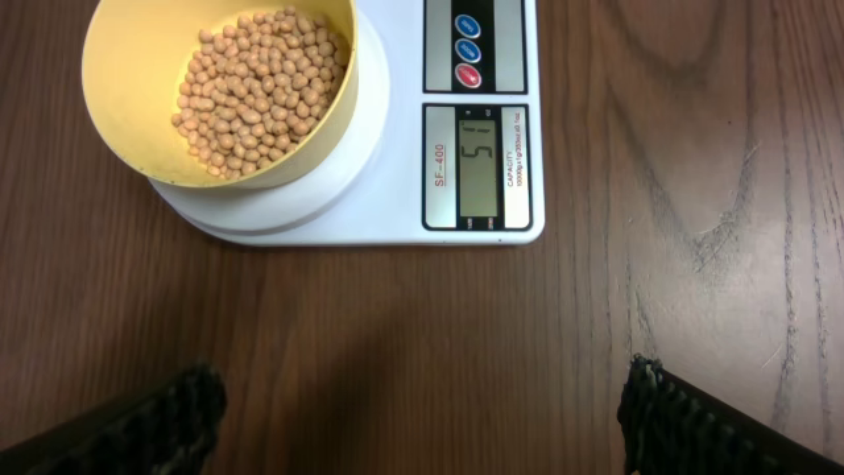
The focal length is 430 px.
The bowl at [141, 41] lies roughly 20.5 centimetres from the fingertips.
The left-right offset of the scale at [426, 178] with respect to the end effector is 0.1 centimetres right.
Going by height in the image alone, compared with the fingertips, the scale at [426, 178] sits higher.
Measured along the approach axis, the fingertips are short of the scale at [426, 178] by 13.6 centimetres.
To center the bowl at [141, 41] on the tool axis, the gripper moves 13.0 centimetres left and 6.8 centimetres up.
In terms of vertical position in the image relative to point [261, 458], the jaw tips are further up.
